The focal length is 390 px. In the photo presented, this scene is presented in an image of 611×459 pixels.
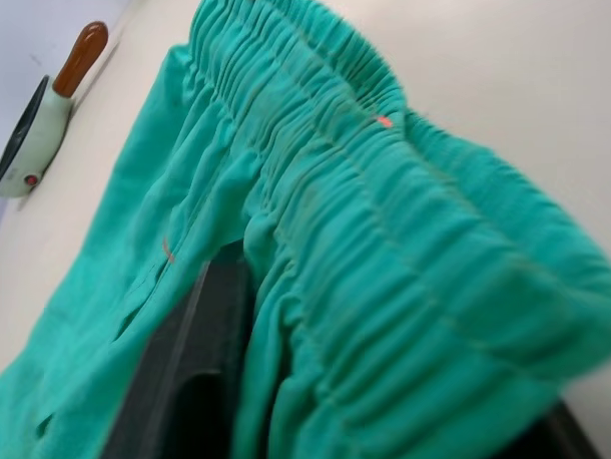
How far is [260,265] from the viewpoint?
75mm

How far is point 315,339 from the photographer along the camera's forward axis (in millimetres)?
60

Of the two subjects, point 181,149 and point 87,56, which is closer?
point 181,149

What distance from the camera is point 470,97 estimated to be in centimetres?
9.9

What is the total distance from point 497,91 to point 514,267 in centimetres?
5.7

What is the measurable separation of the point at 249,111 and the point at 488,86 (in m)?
0.060

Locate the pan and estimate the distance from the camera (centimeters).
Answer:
[42,113], 52.6 centimeters

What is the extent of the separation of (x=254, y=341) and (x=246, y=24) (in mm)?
84

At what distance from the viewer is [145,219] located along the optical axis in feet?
0.422

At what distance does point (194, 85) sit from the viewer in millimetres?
125

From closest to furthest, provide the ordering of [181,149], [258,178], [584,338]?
1. [584,338]
2. [258,178]
3. [181,149]

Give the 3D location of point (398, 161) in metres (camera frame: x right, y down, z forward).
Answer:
(0.015, -0.011, 0.062)

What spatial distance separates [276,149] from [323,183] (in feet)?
0.067

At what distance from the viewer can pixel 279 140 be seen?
8.4 cm

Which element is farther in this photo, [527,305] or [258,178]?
[258,178]

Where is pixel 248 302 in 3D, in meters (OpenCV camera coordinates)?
(-0.009, 0.012, 0.066)

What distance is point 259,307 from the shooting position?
0.221 ft

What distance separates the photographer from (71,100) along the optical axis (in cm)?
57.4
